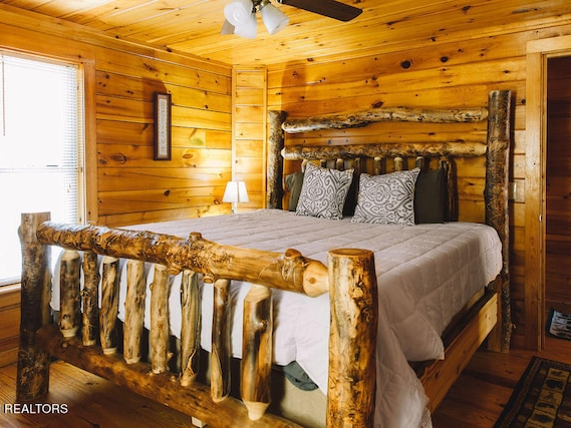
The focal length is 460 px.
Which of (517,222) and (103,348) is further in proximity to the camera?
(517,222)

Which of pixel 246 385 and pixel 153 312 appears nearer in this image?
pixel 246 385

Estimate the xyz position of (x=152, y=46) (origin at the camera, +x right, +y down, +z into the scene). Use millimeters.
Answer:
(-1037, -1304, 3573)

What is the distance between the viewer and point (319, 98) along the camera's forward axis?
3966mm

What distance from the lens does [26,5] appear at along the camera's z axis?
2758mm

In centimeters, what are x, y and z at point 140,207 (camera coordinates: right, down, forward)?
(-112, -5, 358)

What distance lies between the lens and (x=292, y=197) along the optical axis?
3707mm

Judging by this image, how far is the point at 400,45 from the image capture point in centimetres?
347

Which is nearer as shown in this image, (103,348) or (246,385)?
(246,385)

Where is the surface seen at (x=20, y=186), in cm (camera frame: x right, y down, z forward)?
(-165, -17, 288)

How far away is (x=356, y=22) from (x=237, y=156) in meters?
1.77

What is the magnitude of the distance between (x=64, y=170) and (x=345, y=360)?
2.59 meters

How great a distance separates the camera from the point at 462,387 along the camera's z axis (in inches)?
98.3

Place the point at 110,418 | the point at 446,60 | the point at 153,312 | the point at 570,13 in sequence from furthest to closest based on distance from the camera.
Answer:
the point at 446,60 → the point at 570,13 → the point at 110,418 → the point at 153,312

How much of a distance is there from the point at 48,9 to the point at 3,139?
0.84 metres

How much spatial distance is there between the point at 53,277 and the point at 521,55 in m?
3.10

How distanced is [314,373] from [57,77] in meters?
2.69

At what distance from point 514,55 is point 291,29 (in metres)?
1.52

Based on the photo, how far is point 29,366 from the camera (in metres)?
2.25

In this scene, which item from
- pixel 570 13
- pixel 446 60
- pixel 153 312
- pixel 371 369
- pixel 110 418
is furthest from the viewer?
pixel 446 60

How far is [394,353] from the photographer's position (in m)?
1.38

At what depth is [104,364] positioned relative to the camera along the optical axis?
1904mm

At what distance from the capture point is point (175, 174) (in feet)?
12.6
